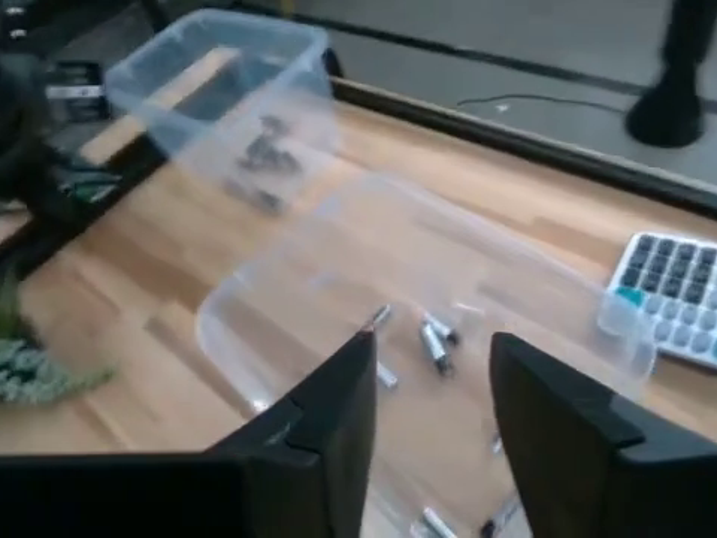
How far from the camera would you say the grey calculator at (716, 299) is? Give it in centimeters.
Approximately 37.2 cm.

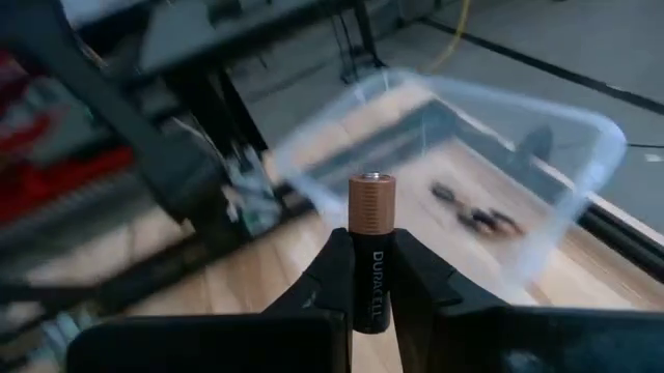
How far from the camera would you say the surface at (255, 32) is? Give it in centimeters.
Approximately 76.1 cm.

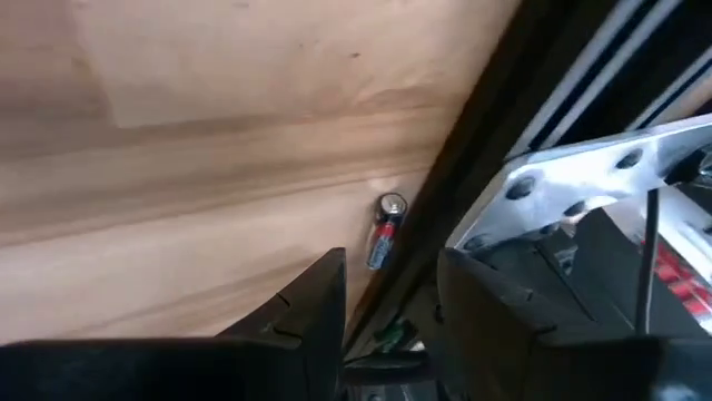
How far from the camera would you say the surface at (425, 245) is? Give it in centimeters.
Approximately 14.4 cm.

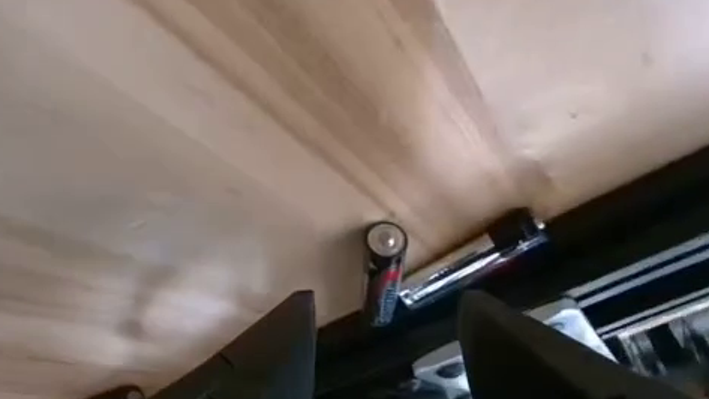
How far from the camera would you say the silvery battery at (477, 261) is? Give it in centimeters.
Approximately 13.2 cm.

